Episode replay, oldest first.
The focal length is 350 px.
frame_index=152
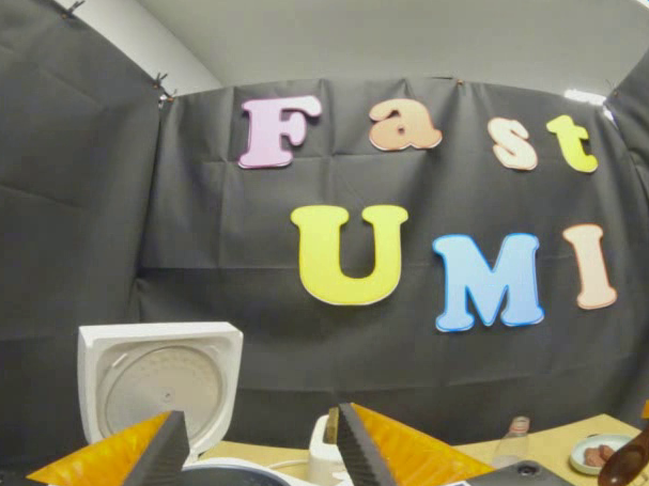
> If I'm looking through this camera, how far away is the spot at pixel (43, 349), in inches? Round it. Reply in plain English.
Around 24 inches.
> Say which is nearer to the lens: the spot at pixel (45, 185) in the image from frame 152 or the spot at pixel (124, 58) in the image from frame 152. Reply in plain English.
The spot at pixel (45, 185) in the image from frame 152, it seems.
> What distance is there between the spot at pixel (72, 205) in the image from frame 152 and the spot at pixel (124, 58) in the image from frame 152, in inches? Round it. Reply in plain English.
roughly 30 inches
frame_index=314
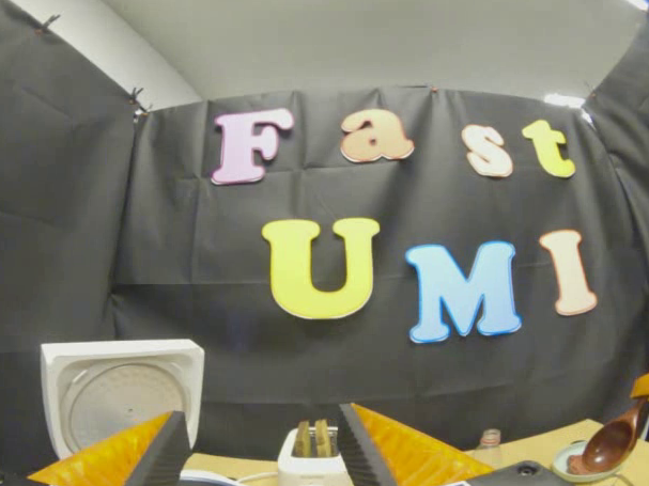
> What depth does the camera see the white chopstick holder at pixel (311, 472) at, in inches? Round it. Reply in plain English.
Close to 18 inches.
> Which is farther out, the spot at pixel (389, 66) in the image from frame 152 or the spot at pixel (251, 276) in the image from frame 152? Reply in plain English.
The spot at pixel (389, 66) in the image from frame 152 lies farther out.
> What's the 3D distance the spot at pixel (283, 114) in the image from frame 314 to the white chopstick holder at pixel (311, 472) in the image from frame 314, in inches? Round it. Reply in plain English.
My estimate is 49 inches.
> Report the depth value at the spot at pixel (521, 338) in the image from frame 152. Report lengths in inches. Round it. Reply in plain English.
Roughly 35 inches.
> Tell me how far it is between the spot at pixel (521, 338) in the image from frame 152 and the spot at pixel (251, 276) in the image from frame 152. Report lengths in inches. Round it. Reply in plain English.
The distance is about 34 inches.
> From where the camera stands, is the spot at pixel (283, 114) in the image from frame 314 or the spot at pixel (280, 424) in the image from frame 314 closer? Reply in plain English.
The spot at pixel (280, 424) in the image from frame 314 is the nearer one.
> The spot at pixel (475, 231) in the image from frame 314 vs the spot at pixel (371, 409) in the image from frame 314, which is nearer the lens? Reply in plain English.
The spot at pixel (371, 409) in the image from frame 314 sits closer.
